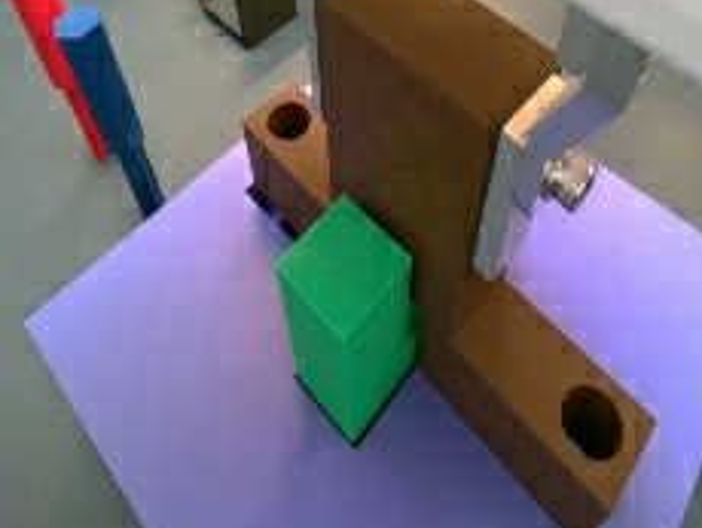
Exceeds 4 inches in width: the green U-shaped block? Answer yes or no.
no
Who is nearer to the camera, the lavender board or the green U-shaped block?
the green U-shaped block
